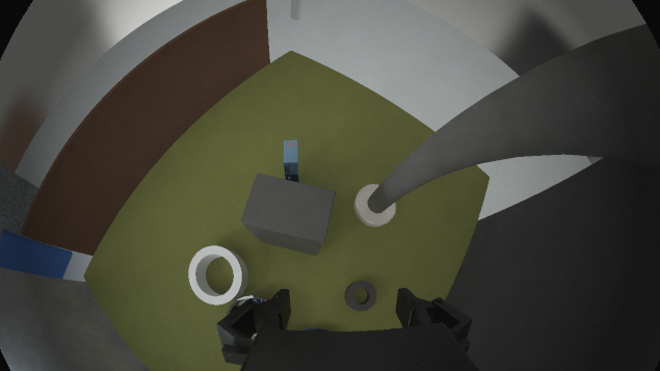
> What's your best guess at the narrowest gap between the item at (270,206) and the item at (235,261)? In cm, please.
5.3
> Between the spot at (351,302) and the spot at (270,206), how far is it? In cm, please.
24.1
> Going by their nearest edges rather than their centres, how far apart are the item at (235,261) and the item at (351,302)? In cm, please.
18.8
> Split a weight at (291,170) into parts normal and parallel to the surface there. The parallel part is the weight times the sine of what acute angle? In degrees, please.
90
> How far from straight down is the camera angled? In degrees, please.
24
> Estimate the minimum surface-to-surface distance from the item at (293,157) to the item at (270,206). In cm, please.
3.7
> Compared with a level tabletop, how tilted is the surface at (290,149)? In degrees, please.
0
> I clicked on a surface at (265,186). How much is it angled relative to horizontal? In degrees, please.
0
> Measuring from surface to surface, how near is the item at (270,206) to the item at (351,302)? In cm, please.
8.6
